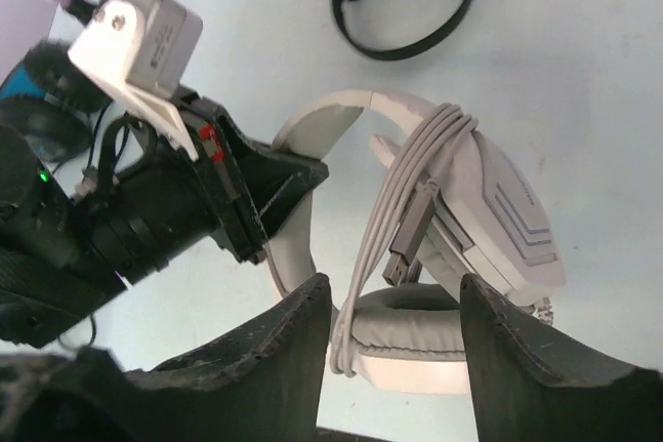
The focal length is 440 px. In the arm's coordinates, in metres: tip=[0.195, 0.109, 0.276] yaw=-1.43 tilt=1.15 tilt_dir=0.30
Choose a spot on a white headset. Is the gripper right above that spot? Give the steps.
White headset: pixel (487, 238)
Going straight down, the gripper lands at: (496, 318)
Gap right in the image ~ 0.023 m (measured parallel to the ground, though from here the point appears left of the landing spot)
Gap up in the image ~ 0.028 m
Image right, in the arm's axes = (cos(yaw), sin(yaw)) = (cos(-1.43), sin(-1.43)) = (0.140, -0.990)
Image up, in the arm's axes = (-sin(yaw), cos(yaw)) = (0.990, 0.140)
Move = gap right * image right + gap up * image up = 0.023 * (0.140, -0.990) + 0.028 * (0.990, 0.140) = (0.031, -0.019) m
New position = tip + move = (0.195, 0.109) + (0.031, -0.019) = (0.226, 0.090) m
Length of the move = sqrt(0.031**2 + (-0.019)**2) = 0.036 m
Lined up (within 0.02 m)? 0.036 >= 0.02, so no
